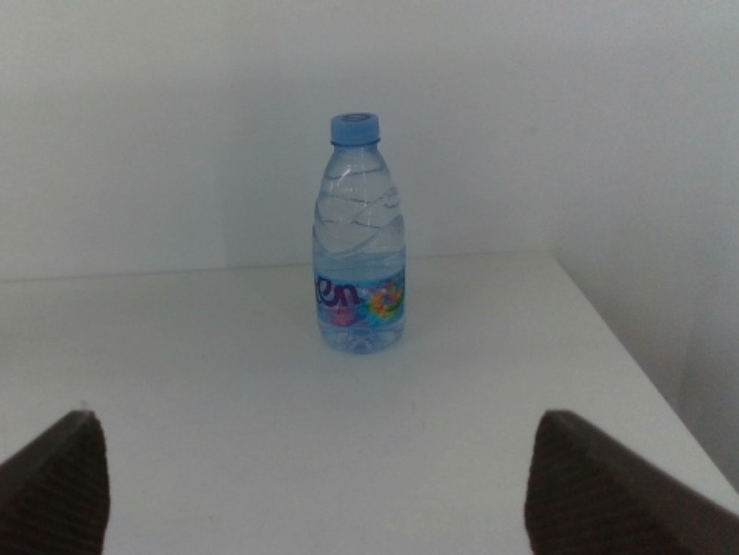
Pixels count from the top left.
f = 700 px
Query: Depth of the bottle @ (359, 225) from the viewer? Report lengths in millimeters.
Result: It's about 463 mm away.
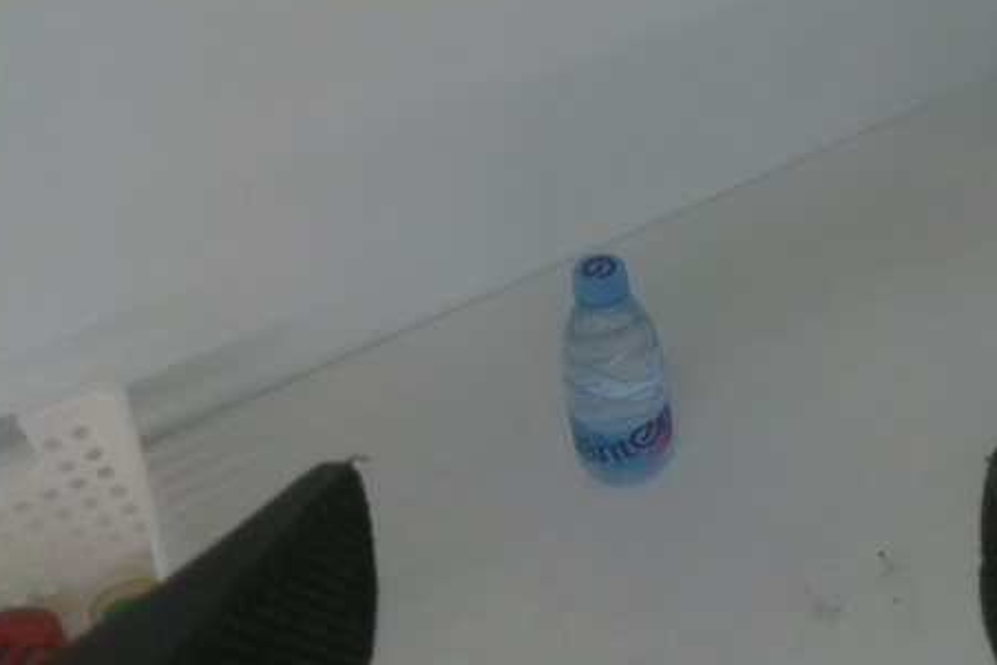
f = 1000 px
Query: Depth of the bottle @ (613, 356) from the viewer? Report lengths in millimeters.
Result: It's about 567 mm away.
